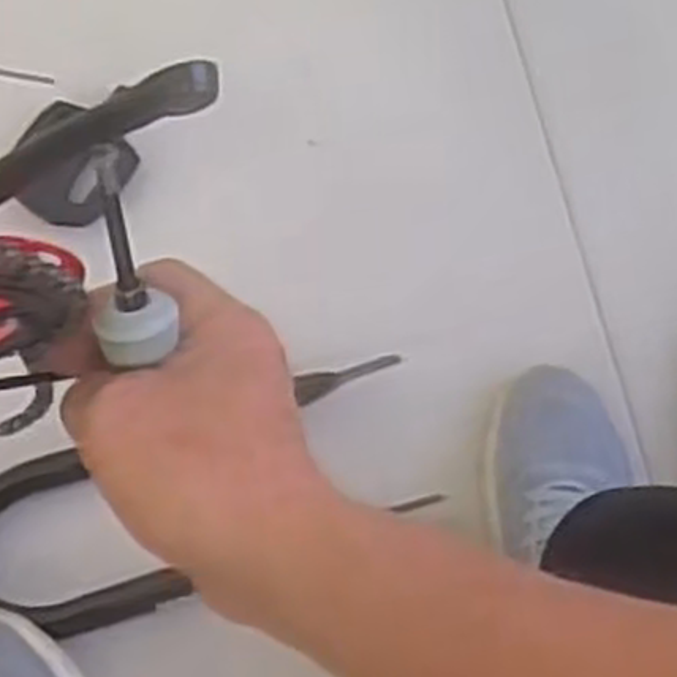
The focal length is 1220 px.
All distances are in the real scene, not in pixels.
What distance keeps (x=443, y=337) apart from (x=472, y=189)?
0.374ft

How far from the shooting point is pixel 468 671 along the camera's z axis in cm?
33.6

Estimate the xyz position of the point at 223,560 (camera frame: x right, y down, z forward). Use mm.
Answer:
(-34, 65, 369)

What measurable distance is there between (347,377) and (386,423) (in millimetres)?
43

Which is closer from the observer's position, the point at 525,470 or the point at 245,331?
the point at 245,331

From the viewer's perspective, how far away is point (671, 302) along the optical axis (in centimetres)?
86.3

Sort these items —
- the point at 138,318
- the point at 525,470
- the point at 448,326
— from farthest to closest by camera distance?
the point at 448,326 → the point at 525,470 → the point at 138,318

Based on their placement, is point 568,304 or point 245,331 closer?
point 245,331

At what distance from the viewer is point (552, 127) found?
90.0cm

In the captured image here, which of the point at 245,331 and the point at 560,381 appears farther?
the point at 560,381

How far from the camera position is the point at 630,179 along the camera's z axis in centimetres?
88.6

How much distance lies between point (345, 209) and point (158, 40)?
193 millimetres

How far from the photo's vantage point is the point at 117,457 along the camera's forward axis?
0.387 m

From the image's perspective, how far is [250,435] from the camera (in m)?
0.389

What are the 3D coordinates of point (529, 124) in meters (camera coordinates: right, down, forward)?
(0.143, -0.161, 0.904)

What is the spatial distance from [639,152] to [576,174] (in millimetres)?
48

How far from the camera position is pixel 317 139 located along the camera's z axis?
0.917 m

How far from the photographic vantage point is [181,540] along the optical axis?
377mm

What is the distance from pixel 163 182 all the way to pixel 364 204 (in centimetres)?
15.1

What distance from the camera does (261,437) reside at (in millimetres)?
391

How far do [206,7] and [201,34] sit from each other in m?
0.023

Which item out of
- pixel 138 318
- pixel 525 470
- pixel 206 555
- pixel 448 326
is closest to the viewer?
pixel 206 555

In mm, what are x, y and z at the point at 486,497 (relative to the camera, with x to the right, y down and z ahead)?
(100, 106, 835)
